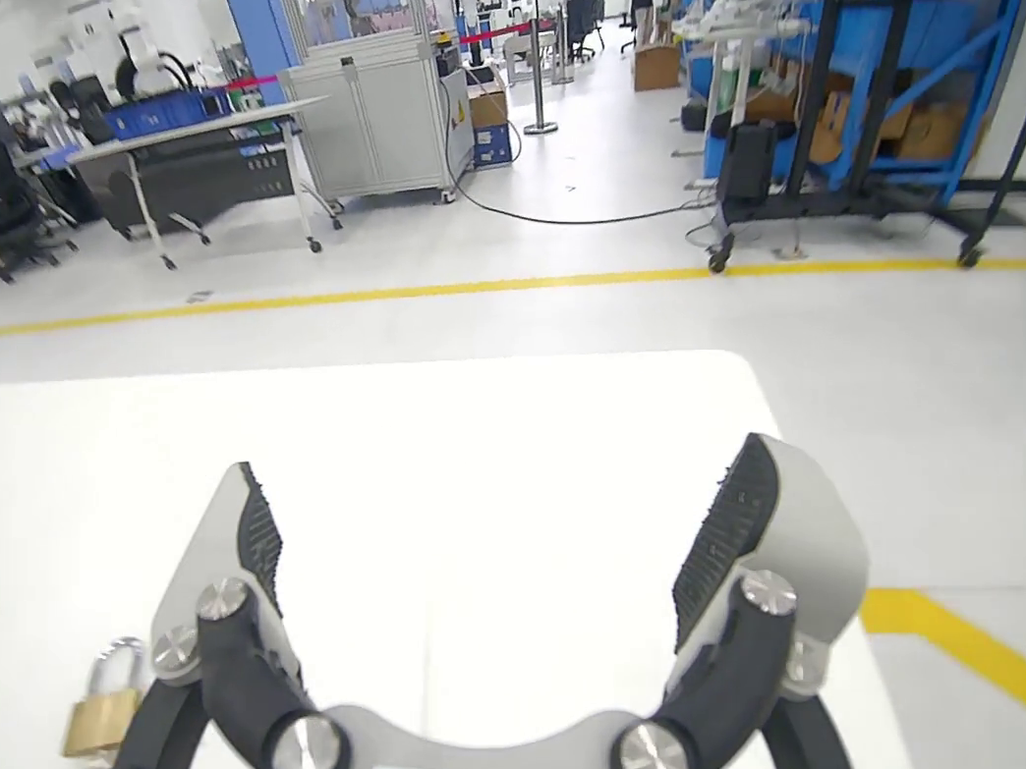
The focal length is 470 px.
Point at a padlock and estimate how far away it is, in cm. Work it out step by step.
Pixel: (100, 720)
Endpoints: (85, 755), (136, 638)
Span in the image = √((136 − 85)² + (755 − 638)²) = 128 px
Real span ≈ 7.7 cm
Depth = focal length × real span / span in the image = 470 × 7.7 / 128 = 28.3 cm
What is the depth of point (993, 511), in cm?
102.9
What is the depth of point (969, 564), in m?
0.954
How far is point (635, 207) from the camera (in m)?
2.635
